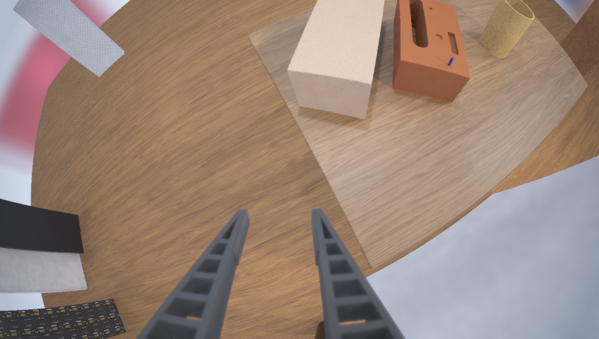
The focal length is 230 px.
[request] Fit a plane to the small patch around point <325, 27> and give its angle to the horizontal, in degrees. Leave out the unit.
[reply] 0
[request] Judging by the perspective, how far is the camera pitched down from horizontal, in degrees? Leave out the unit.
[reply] 73
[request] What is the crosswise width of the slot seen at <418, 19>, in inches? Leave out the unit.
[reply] 1.1
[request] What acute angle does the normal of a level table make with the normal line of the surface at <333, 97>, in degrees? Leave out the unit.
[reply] 90
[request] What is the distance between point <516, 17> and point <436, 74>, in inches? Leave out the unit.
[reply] 10.0
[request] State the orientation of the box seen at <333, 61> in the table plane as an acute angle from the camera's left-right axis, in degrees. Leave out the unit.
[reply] 73
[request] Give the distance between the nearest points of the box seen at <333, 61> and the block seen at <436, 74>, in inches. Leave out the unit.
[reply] 1.1
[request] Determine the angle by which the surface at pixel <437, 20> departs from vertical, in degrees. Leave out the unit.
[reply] 90
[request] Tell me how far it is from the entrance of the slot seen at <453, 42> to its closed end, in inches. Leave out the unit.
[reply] 0.3
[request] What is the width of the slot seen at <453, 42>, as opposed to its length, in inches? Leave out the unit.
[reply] 0.5
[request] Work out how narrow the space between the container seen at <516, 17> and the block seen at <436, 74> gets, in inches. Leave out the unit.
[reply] 3.9
